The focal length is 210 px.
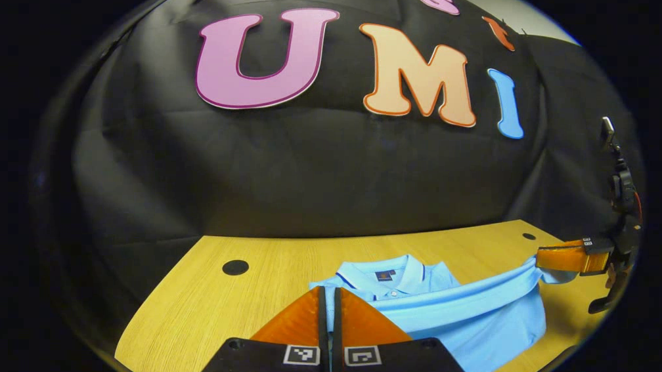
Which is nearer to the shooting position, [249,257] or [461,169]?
[249,257]

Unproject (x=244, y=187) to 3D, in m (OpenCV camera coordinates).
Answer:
(-0.180, 0.001, 0.414)

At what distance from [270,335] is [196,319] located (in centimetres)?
22.7

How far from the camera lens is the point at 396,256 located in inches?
15.42

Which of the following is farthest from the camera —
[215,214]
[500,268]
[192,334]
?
[215,214]

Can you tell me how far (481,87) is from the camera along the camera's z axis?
41.8 cm

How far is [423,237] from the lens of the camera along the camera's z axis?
46.9 cm

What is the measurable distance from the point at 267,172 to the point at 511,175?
67.7 centimetres

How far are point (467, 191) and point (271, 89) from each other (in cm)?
54.7

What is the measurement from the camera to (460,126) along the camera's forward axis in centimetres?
43.4

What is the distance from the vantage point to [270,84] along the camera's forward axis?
365 millimetres

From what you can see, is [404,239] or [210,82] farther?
[404,239]

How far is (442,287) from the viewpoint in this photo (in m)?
0.268

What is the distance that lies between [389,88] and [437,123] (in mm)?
145

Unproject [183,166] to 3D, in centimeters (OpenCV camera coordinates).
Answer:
(-32.2, -5.7, 37.8)

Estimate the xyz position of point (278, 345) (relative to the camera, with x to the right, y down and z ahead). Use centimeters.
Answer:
(-2.3, 7.5, 6.2)

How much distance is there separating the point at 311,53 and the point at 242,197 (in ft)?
1.234

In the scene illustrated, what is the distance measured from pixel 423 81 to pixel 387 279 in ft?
1.572

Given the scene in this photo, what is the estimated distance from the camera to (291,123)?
1.293 feet

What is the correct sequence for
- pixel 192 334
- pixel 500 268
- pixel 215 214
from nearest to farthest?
pixel 192 334 < pixel 500 268 < pixel 215 214

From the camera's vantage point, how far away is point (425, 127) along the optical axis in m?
0.425

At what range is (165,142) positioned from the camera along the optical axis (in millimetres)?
356
